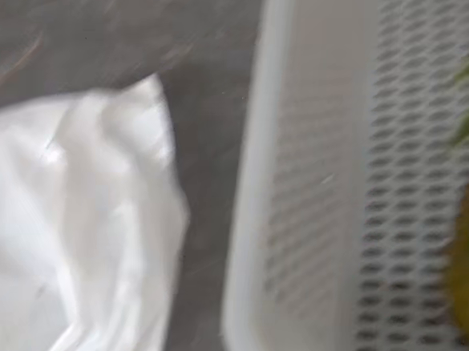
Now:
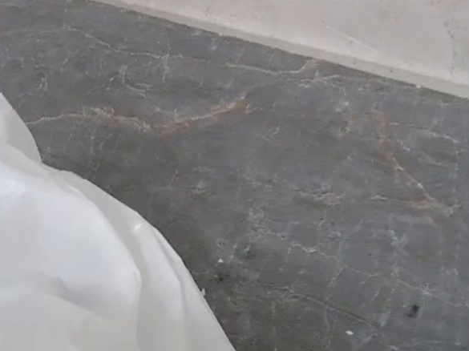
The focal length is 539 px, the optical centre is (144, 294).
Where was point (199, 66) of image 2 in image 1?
[10, 24]
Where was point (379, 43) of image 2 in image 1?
out of view
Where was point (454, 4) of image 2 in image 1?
out of view
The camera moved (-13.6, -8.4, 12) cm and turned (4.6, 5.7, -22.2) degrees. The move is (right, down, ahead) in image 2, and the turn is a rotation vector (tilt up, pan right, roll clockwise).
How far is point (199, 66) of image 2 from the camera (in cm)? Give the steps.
Match in image 1: (10, 24)
Lens distortion: small, but non-square pixels can throw off triangulation
Depth by eye ≈ 43.6 cm
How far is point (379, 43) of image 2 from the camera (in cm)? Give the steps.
Match in image 1: out of view, so can't triangulate
Depth by eye ≈ 41.8 cm
